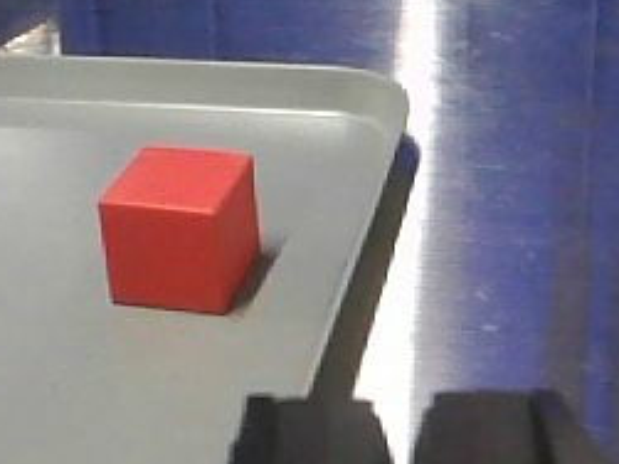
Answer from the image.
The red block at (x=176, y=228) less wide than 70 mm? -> Yep
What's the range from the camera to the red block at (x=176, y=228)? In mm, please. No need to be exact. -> About 341 mm
